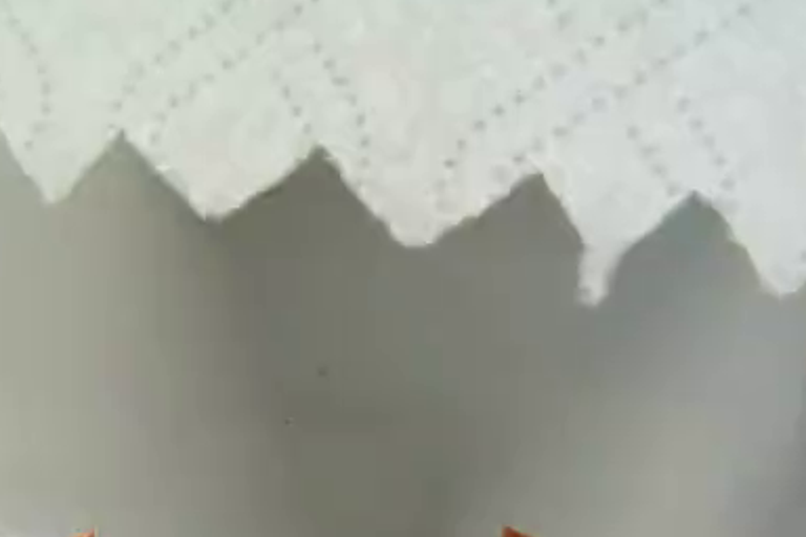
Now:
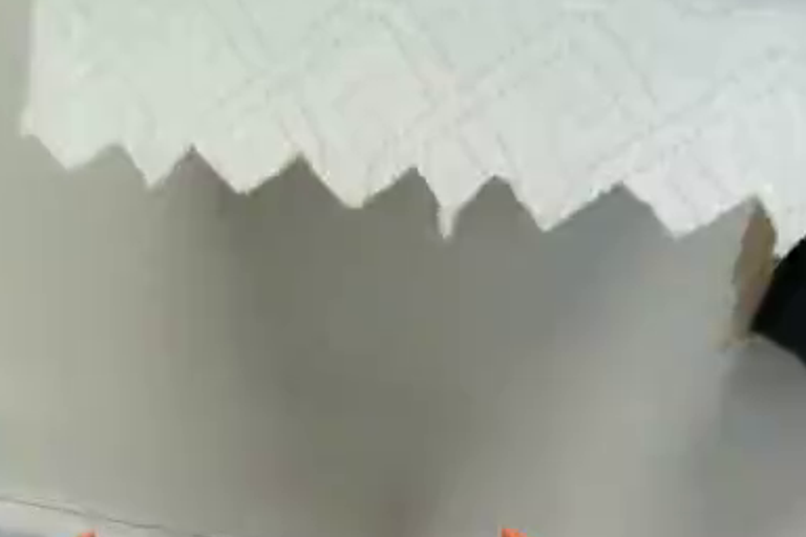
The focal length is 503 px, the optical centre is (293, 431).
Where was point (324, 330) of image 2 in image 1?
[330, 358]
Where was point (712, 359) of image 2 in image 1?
[799, 401]
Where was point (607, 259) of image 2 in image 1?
[679, 279]
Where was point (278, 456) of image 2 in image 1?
[275, 498]
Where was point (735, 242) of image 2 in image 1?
out of view
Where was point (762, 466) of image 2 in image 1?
out of view
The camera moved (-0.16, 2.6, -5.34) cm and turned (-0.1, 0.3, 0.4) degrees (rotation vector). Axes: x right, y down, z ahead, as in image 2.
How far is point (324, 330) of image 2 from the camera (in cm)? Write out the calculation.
In image 1: (330, 358)
Lens distortion: small
Corrected for the turn = (330, 358) rotated by (0.1, -0.3, -0.4) degrees = (327, 357)
Disparity in y = 357 - 330 = 27 px
Pixels from centre = 357 - 431 = -74 px
Depth = (focal length * move down - pixels from centre * move ahead) / disparity = (503 * 2.6 - (-74) * (-5.34)) / 27 = (1307.8 - 395.16) / 27 = 912.64 / 27 = 33.8 cm
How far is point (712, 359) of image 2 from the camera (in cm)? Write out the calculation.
In image 1: (799, 401)
Lens distortion: too large to triangulate
Depth by eye ≈ 30.0 cm
